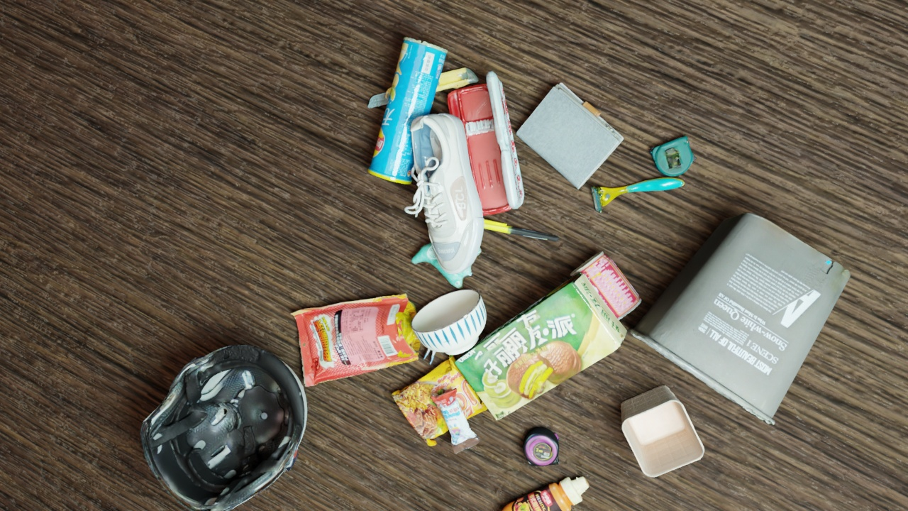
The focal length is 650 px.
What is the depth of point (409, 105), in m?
0.965
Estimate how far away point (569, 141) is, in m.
0.966
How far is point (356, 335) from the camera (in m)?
1.020
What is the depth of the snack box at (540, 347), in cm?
97.0
